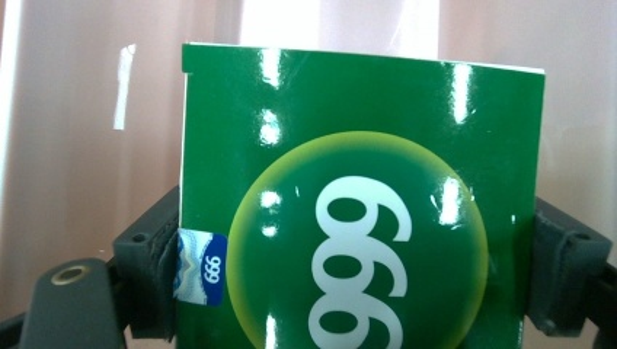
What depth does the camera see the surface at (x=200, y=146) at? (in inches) 2.7
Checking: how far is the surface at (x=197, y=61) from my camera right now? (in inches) 2.7
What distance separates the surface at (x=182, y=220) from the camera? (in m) 0.071
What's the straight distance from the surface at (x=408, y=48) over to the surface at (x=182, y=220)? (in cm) 18.0
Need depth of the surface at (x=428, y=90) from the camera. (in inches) 2.7
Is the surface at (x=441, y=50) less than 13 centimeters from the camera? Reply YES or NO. NO.
